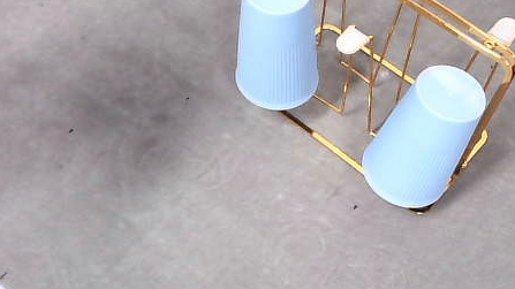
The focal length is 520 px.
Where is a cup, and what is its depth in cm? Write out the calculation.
Location: (277, 75)
Opposite edges: (239, 40), (313, 34)
Size in the image = sqrt((313 - 239)**2 + (40 - 34)**2) = 74 px
Real size ~ 6.3 cm
Distance from the camera = focal length * real size / size in the image = 520 * 6.3 / 74 = 44.3 cm
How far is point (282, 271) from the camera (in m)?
0.484
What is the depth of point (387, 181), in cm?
45.1
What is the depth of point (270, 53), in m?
0.432
